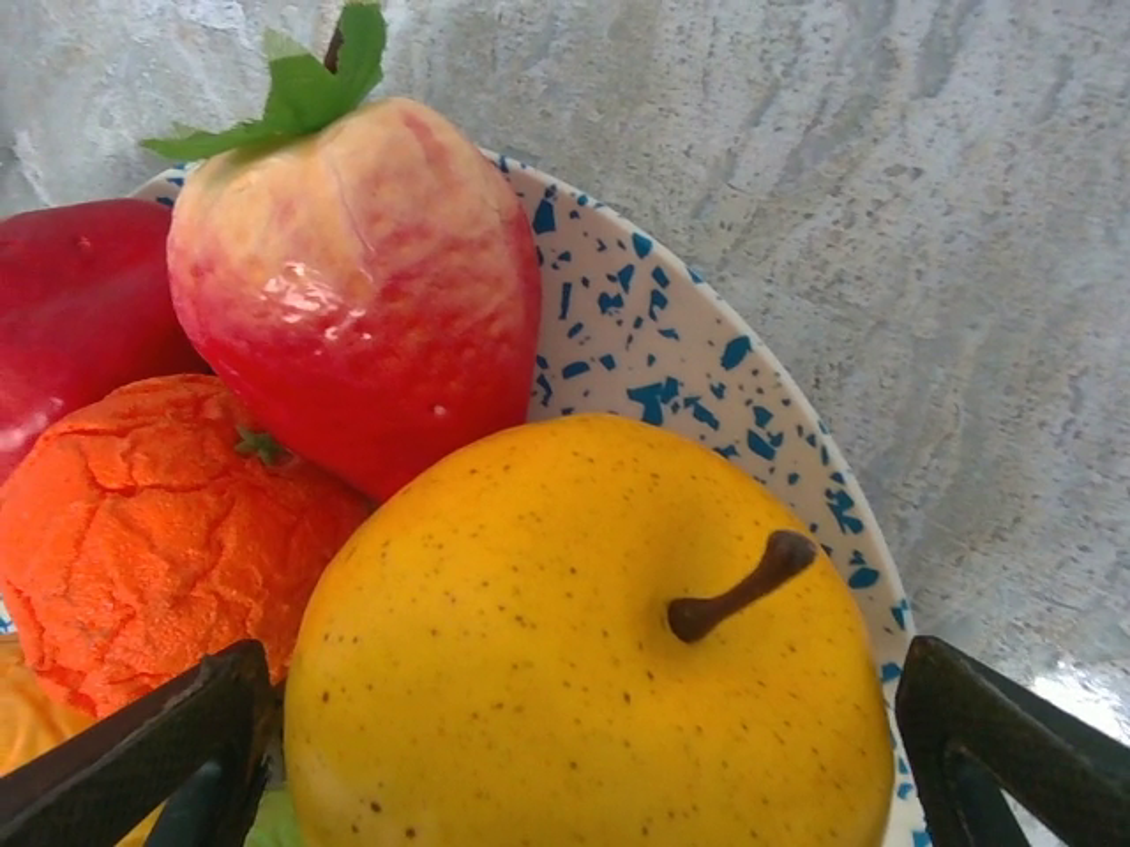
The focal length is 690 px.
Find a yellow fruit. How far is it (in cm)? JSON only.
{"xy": [565, 600], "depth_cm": 7.4}
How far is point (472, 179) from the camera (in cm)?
9.8
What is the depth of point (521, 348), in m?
0.11
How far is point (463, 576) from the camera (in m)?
0.07
